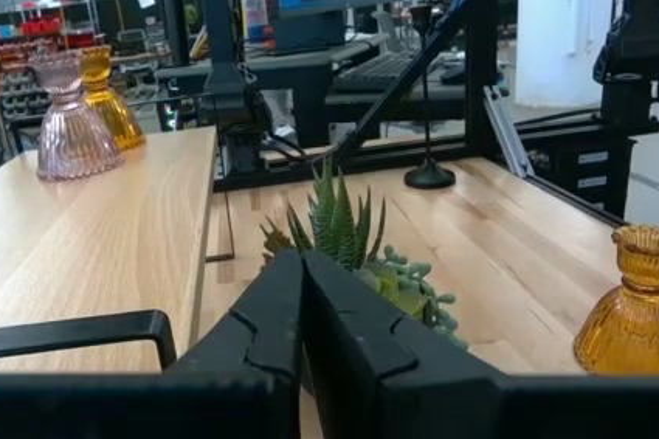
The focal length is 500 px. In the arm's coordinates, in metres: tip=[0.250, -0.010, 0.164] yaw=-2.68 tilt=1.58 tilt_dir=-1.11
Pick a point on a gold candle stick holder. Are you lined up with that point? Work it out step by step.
Gold candle stick holder: pixel (634, 340)
Where the gripper would land if lowered vertically: (315, 406)
Gap right in the image ≈ 0.198 m
Gap up in the image ≈ 0.154 m
Image right, in the arm's axes = (cos(yaw), sin(yaw)) = (cos(-2.68), sin(-2.68)) = (-0.895, -0.445)
Image up, in the arm's axes = (-sin(yaw), cos(yaw)) = (0.445, -0.895)
Move = gap right · image right + gap up · image up = 0.198 · (-0.895, -0.445) + 0.154 · (0.445, -0.895) = (-0.109, -0.226) m
New position = tip + move = (0.250, -0.010) + (-0.109, -0.226) = (0.141, -0.236) m
Length of the move = √((-0.109)² + (-0.226)²) = 0.251 m
Lined up (within 0.02 m)? 0.251 ≥ 0.02, so no
